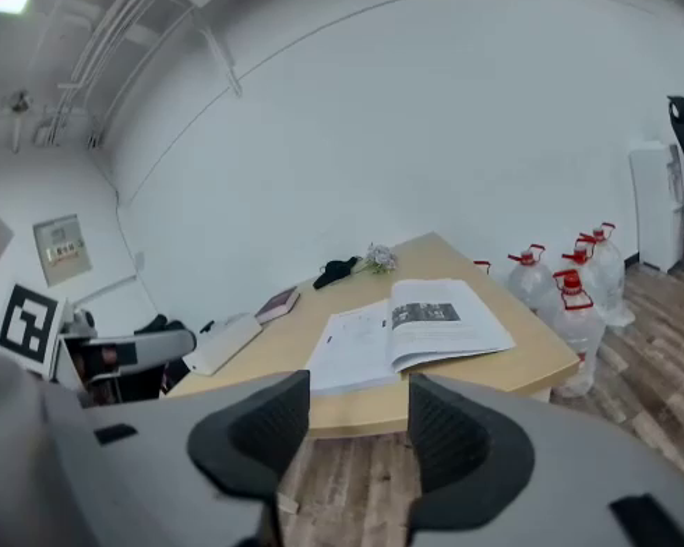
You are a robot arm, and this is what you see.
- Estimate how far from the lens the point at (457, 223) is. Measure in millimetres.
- 995 millimetres
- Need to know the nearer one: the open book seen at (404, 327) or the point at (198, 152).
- the open book seen at (404, 327)
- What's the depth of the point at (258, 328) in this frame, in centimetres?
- 74.3 centimetres
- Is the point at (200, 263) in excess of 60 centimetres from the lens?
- yes
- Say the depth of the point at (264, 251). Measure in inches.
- 51.7 inches
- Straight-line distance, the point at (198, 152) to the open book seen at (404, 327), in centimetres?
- 167.5 centimetres
